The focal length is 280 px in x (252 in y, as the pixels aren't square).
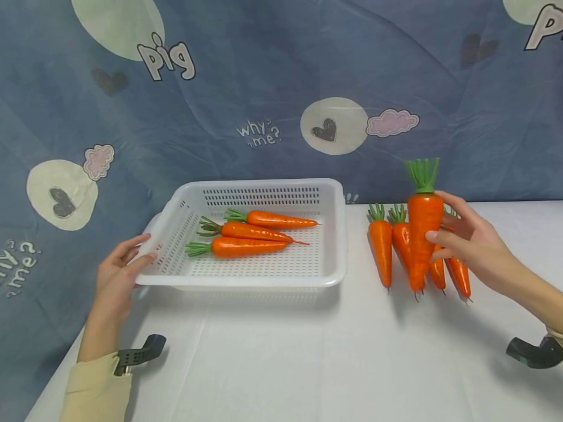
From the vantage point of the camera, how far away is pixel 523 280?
0.984ft

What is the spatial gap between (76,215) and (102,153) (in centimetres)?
14.3

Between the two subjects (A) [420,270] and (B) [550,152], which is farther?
(B) [550,152]

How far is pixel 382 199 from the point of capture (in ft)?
2.162

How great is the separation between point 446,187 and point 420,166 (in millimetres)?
303

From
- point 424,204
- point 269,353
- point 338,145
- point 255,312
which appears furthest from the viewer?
point 338,145

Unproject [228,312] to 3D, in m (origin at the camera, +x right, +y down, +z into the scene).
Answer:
(-0.091, 0.194, 0.498)

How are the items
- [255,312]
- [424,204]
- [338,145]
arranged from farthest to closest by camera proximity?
1. [338,145]
2. [255,312]
3. [424,204]

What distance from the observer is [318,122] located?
0.518 metres

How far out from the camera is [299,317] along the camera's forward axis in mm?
475

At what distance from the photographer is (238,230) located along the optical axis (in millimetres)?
587

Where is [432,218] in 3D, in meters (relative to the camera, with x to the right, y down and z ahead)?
(0.197, 0.011, 0.356)

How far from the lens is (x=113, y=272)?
1.442 feet

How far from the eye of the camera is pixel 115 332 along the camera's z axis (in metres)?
0.418

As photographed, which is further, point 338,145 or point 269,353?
point 338,145

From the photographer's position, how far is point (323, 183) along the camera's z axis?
0.597 m

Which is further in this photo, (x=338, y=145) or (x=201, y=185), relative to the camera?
(x=201, y=185)

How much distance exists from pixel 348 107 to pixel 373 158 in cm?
13.5

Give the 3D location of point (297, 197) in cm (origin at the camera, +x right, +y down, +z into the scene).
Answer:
(3.4, -3.2, 61.0)

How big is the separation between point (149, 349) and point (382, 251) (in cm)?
40.9

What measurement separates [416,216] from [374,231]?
0.179 meters

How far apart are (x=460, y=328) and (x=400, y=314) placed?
3.58 inches

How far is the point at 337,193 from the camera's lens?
1.783ft
